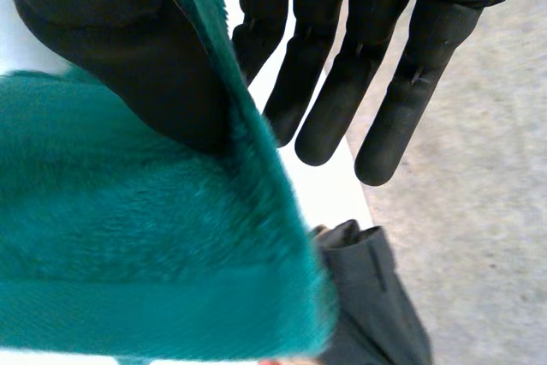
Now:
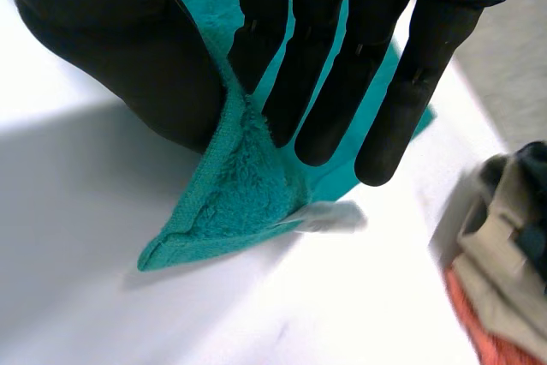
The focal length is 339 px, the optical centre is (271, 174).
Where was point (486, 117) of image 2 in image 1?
[357, 184]
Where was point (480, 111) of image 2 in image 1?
[353, 178]
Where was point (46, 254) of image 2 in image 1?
out of view
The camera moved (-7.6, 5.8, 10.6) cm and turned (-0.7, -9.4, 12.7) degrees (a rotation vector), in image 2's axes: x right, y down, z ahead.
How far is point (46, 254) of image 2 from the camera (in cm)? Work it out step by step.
Same point in image 1: out of view, so can't triangulate
Depth by eye ≈ 13.0 cm
